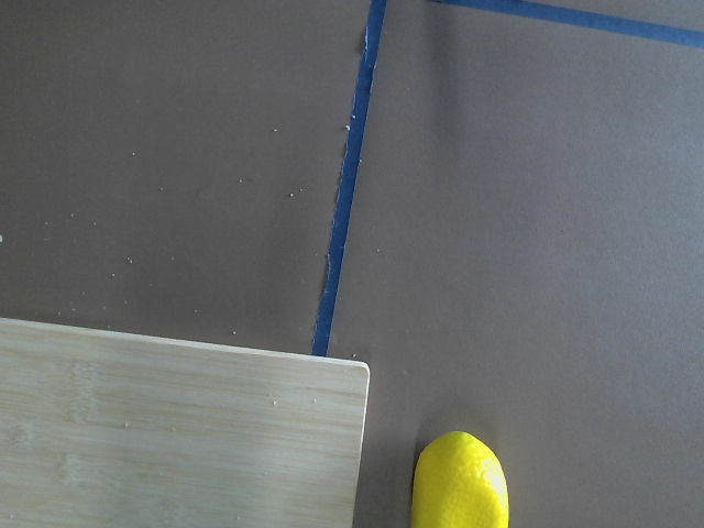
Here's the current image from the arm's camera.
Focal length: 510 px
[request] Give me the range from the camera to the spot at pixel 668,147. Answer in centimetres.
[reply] The spot at pixel 668,147 sits about 32.9 cm away.
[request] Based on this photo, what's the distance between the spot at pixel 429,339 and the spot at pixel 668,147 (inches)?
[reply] Around 7.8 in, point to point.
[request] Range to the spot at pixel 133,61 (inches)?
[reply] That's 12.9 in.
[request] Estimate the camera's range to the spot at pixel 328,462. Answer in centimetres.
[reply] The spot at pixel 328,462 sits about 31.0 cm away.
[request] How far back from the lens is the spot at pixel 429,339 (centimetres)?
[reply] That's 32.5 cm.
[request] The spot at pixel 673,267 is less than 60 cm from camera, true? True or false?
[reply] true
